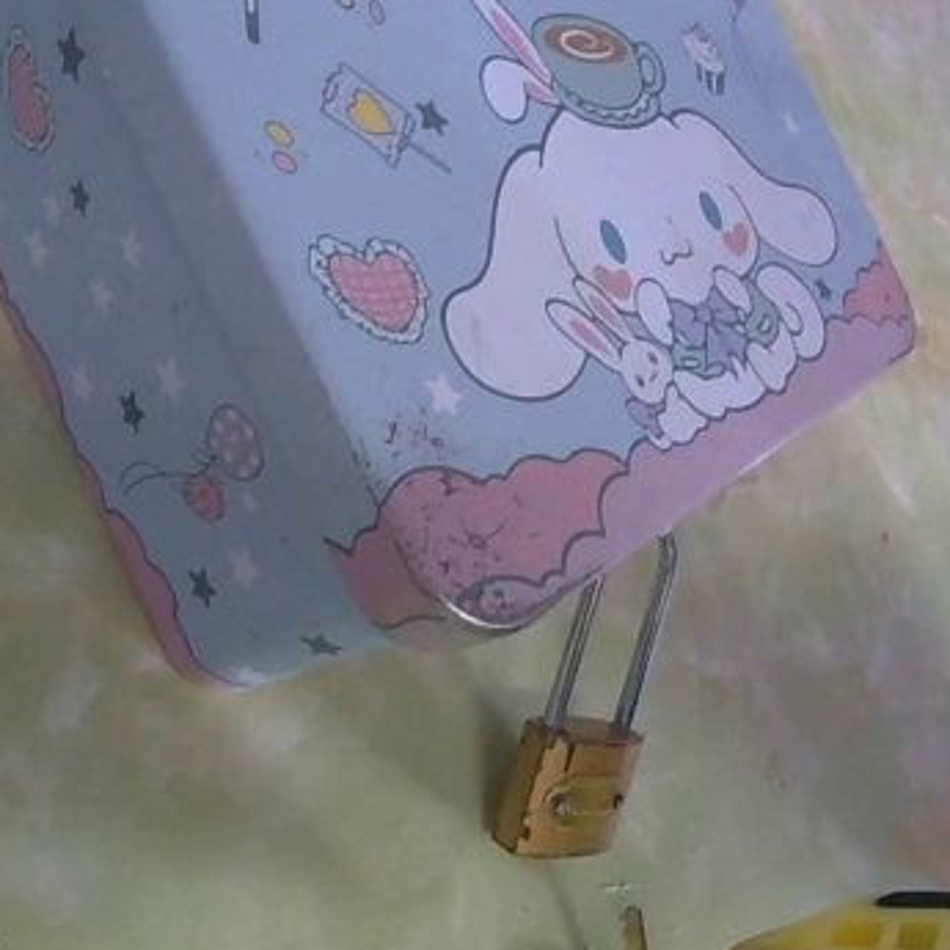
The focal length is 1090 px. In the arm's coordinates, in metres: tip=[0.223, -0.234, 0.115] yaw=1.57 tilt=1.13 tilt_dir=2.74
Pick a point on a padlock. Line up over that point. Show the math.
Padlock: pixel (568, 786)
Spot straight below the gripper: (27, 858)
Offset right in the image ≈ 0.098 m
Offset up in the image ≈ 0.021 m
Image right, in the arm's axes = (cos(yaw), sin(yaw)) = (cos(1.57), sin(1.57)) = (0.001, 1.000)
Image up, in the arm's axes = (-sin(yaw), cos(yaw)) = (-1.000, 0.001)
Move = offset right × image right + offset up × image up = 0.098 × (0.001, 1.000) + 0.021 × (-1.000, 0.001) = (-0.021, 0.098) m
New position = tip + move = (0.223, -0.234) + (-0.021, 0.098) = (0.202, -0.136) m
Distance to move = √((-0.021)² + 0.098²) = 0.100 m
Lined up to begin with (within 0.02 m)? 0.100 ≥ 0.02, so no
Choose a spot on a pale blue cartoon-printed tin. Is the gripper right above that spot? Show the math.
Pale blue cartoon-printed tin: pixel (389, 158)
Spot straight below the gripper: (27, 858)
Offset right in the image ≈ 0.007 m
Offset up in the image ≈ 0.091 m
Image right, in the arm's axes = (cos(yaw), sin(yaw)) = (cos(1.57), sin(1.57)) = (0.001, 1.000)
Image up, in the arm's axes = (-sin(yaw), cos(yaw)) = (-1.000, 0.001)
Move = offset right × image right + offset up × image up = 0.007 × (0.001, 1.000) + 0.091 × (-1.000, 0.001) = (-0.091, 0.007) m
New position = tip + move = (0.223, -0.234) + (-0.091, 0.007) = (0.132, -0.227) m
Distance to move = √((-0.091)² + 0.007²) = 0.091 m
Lined up (within 0.02 m)? 0.091 ≥ 0.02, so no
